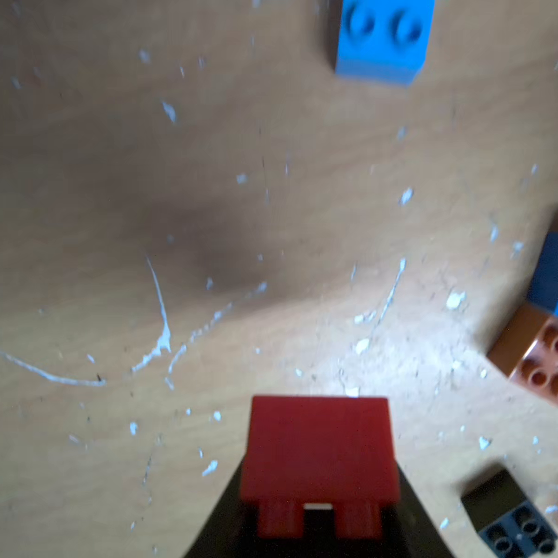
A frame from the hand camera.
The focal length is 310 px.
Sideways distance, fingertips to the orange square brick @ (541, 353) in centimetres?
10.2 cm to the right

how far in front of the tool tip is the orange square brick @ (541, 353), along the approach
[centimetres]
4.8 cm

